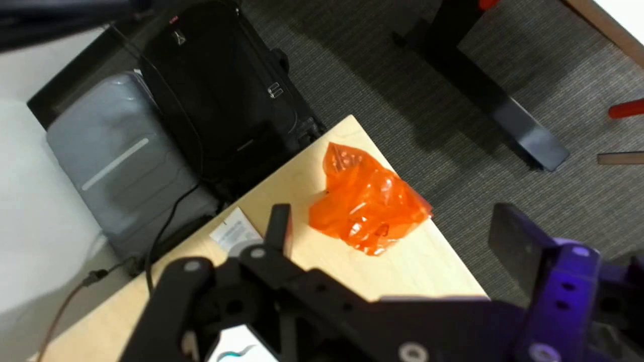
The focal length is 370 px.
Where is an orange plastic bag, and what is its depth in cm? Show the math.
Position in the image: (370, 201)
Endpoints: (325, 183), (415, 227)
Size in pixels = sqrt((415 - 325)^2 + (227 - 183)^2) = 100 px
Real size: about 11.8 cm
Depth = focal length * real size / size in pixels = 370 * 11.8 / 100 = 43.7 cm
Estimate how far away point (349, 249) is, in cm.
45.6
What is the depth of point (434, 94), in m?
1.175
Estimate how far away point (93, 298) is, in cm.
98.2
